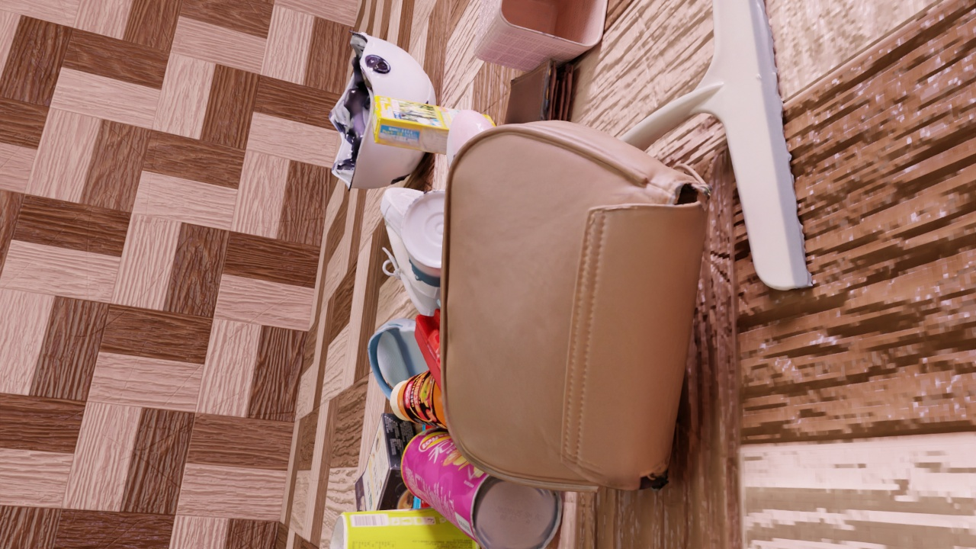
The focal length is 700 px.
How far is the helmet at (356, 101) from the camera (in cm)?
111.7
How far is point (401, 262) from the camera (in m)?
0.845
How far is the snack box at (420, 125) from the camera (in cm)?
78.0
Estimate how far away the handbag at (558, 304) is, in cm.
39.5
